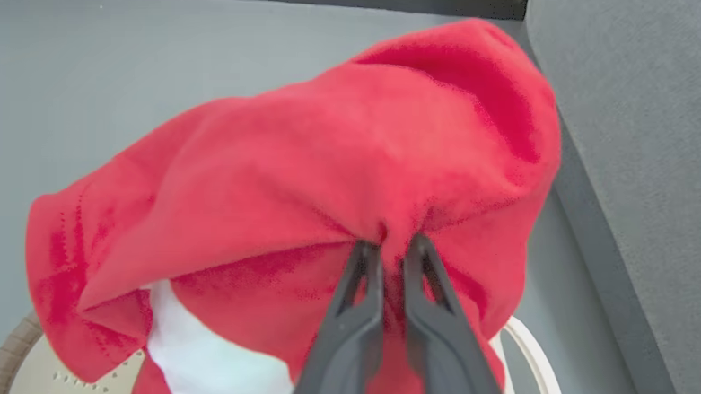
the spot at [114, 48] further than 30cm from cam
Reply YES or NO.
YES

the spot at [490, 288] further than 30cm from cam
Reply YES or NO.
NO

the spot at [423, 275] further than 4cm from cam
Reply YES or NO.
YES

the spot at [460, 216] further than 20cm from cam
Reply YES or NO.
NO

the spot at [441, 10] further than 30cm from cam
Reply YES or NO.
YES

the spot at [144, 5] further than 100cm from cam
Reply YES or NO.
NO

